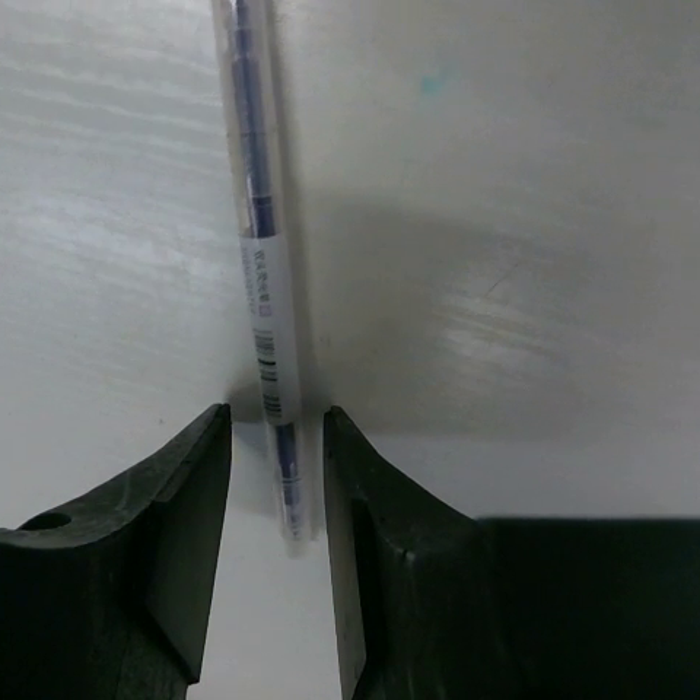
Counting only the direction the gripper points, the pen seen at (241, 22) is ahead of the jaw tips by 3 cm.
